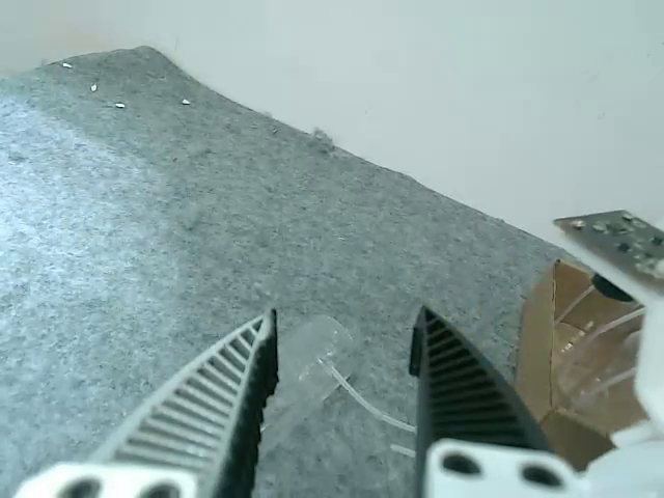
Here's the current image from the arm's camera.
Query: Which of the two, point <277, 481> or point <550, 71>, is further from the camera?
Result: My answer is point <550, 71>.
Query: Which of the two, point <10, 92> or point <597, 313>, is further from the camera?
Result: My answer is point <10, 92>.
Query: Which of the two, point <509, 465> or point <202, 312>, is further from the camera?
Result: My answer is point <202, 312>.
Query: Quick check: how far is point <550, 71> from point <277, 481>? Round it.
Result: It's about 40cm.
